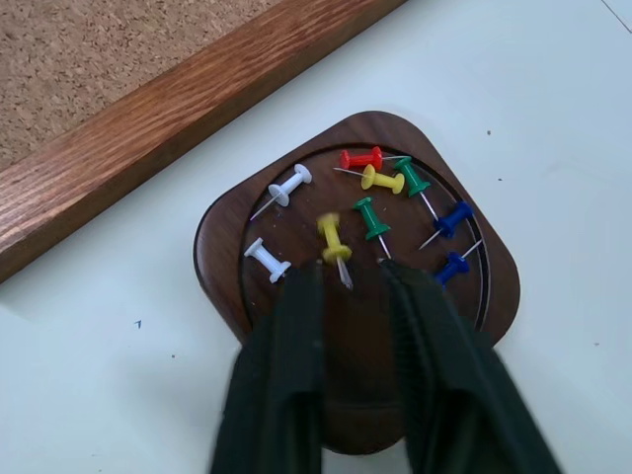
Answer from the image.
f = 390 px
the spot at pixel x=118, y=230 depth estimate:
122mm
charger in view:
False
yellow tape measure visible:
False
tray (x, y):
x=237, y=253
